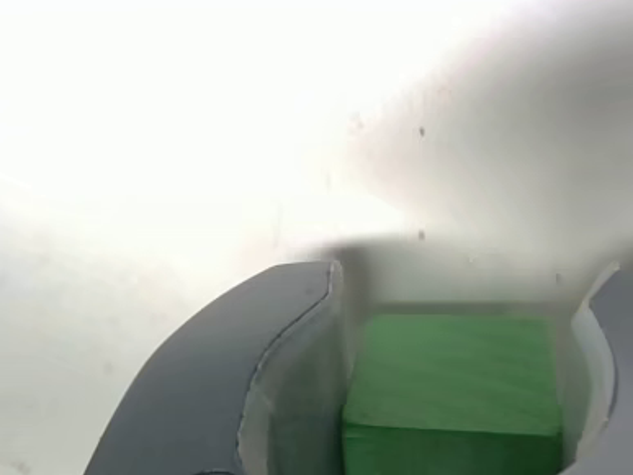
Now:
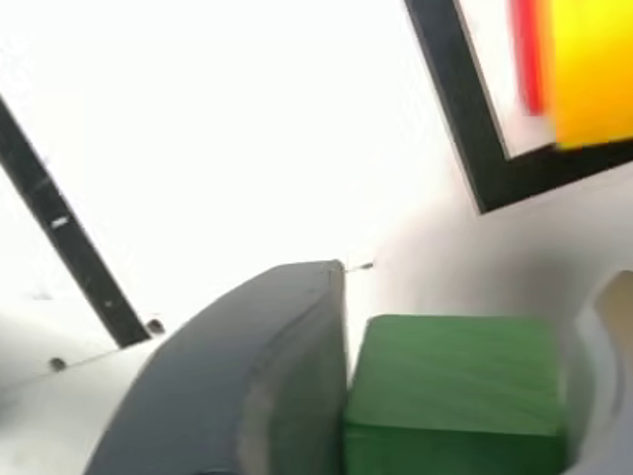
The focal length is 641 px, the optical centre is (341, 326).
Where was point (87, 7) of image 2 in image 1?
out of view
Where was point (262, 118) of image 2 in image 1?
out of view
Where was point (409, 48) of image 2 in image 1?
out of view
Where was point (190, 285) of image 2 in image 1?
out of view
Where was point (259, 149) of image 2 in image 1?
out of view
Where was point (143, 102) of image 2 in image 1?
out of view
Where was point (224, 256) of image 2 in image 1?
out of view
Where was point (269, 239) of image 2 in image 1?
out of view
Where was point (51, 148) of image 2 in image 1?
out of view
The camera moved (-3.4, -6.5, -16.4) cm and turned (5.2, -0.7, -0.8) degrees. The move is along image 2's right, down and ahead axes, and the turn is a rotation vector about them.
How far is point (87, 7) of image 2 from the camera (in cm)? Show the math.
Same point in image 1: out of view, so can't triangulate
Estimated depth: about 24.9 cm
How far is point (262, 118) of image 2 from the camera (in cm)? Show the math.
Same point in image 1: out of view, so can't triangulate
Estimated depth: about 25.9 cm
